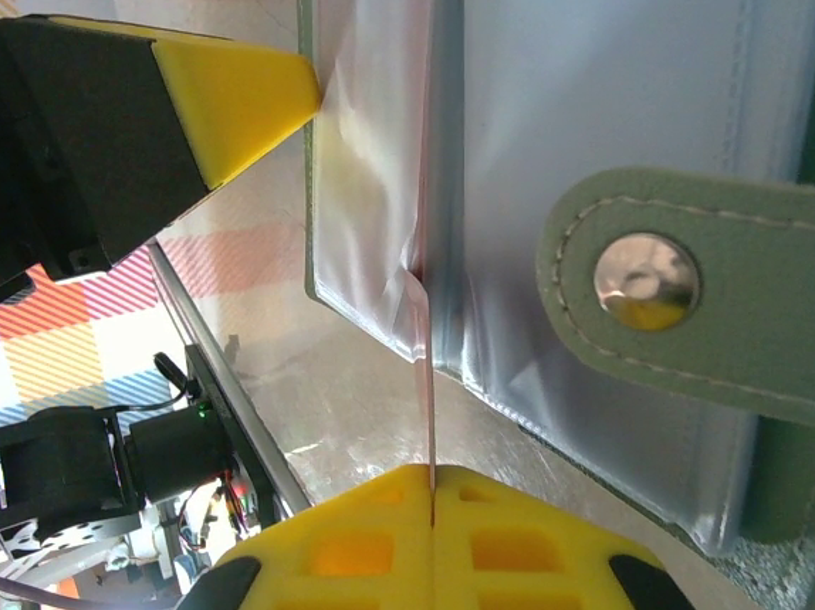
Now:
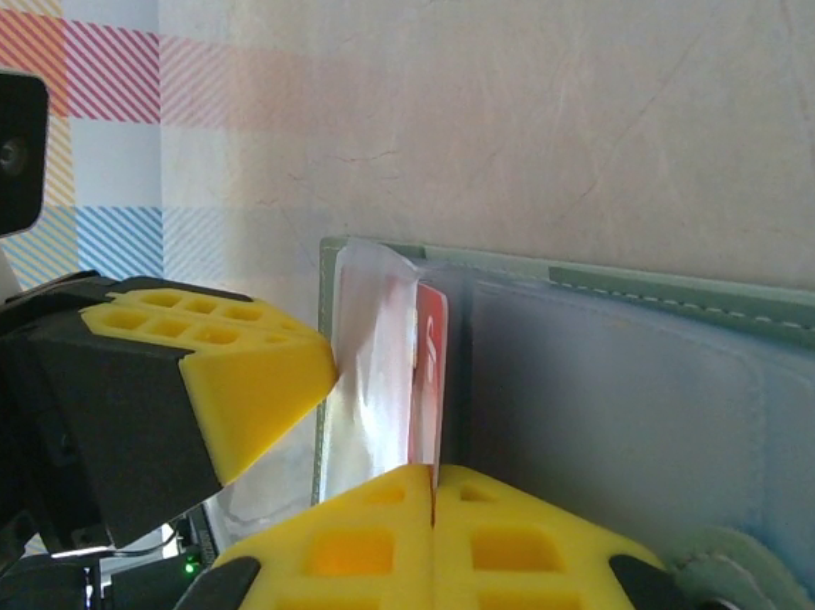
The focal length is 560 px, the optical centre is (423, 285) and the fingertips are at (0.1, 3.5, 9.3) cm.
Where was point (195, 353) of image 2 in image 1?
[167, 39]
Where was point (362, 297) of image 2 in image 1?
out of view
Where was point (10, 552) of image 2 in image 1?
[10, 267]
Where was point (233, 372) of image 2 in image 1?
[209, 64]
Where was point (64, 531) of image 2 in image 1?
[61, 252]
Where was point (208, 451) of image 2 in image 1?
[191, 150]
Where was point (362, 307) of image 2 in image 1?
[342, 6]
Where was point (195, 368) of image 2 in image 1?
[169, 51]
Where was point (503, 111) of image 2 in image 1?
out of view
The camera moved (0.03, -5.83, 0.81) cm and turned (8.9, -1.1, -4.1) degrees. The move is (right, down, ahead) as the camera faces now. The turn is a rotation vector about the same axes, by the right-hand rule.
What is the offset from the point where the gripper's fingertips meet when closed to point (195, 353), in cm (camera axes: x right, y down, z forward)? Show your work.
In image 1: (167, 39)
Lens distortion: small
Corrected for the turn = (167, 39) rotated by (-8.9, 1.1, 4.1) degrees = (208, 123)
Shift in y = 123 - 353 = -230 px
Pixels from centre = 123 - 285 = -162 px
Depth = (focal length * move down - pixels from centre * move ahead) / shift = (560 * (-5.83) - (-162) * 0.81) / (-230) = (-3264.8 - (-131.22)) / (-230) = -3133.58 / (-230) = 13.6 cm
Right of the camera = (x - centre x) * depth / focal length = (195 - 423) * 13.6 / 560 = -5.5 cm
Down from the camera = (y - centre y) * depth / focal length = (353 - 285) * 13.6 / 560 = 1.7 cm
Offset = (right, down, depth) - fingertips = (-5.5, 1.7, 13.6) - (0.1, 3.5, 9.3) = (-5.6, -1.8, 4.3) cm
Would the fingertips close on that exact spot? no
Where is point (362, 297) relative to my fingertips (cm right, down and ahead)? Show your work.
In image 1: out of view, so can't triangulate
Depth ~ 14.6 cm
Right of the camera = (x - centre x) * depth / focal length = (362 - 423) * 14.6 / 560 = -1.6 cm
Down from the camera = (y - centre y) * depth / focal length = (297 - 285) * 14.6 / 560 = 0.3 cm
Offset = (right, down, depth) - fingertips = (-1.6, 0.3, 14.6) - (0.1, 3.5, 9.3) = (-1.7, -3.2, 5.3) cm
Would the fingertips close on that exact spot? no
